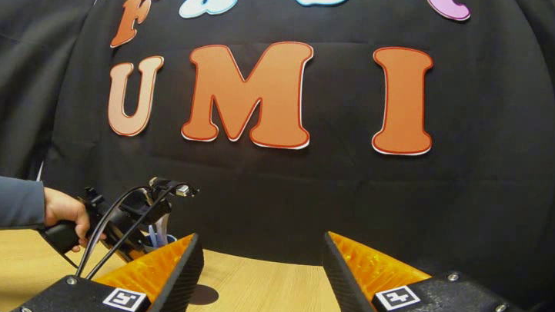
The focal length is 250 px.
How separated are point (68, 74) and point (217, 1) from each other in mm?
684

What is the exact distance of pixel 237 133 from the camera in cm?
55.1

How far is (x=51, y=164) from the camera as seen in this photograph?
2.135 ft

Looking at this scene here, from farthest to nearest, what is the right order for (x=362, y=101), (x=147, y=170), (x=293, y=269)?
(x=147, y=170) > (x=293, y=269) > (x=362, y=101)

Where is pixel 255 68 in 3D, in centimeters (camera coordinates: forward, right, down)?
(52.8, -4.9, -22.6)

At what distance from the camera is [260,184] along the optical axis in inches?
21.71

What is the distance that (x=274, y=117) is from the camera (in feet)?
1.714

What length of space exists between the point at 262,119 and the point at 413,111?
32.4 cm

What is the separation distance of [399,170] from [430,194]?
0.100m

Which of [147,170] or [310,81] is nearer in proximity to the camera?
[310,81]

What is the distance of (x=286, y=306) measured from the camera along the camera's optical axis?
1.247 feet

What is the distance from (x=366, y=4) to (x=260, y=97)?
36.1 cm

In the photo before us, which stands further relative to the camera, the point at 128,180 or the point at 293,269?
the point at 128,180

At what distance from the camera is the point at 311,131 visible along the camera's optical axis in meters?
0.504

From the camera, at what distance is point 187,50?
1.917 feet

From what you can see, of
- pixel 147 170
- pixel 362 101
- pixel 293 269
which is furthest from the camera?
pixel 147 170

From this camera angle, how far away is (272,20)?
0.517m

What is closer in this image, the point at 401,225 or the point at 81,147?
the point at 401,225

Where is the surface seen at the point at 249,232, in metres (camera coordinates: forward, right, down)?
(0.575, -0.067, 0.215)

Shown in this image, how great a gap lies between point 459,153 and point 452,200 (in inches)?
4.60

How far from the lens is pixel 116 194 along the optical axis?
2.252 ft

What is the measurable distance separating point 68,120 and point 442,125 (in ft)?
3.829

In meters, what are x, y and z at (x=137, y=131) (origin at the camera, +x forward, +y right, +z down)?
(0.642, -0.416, -0.076)
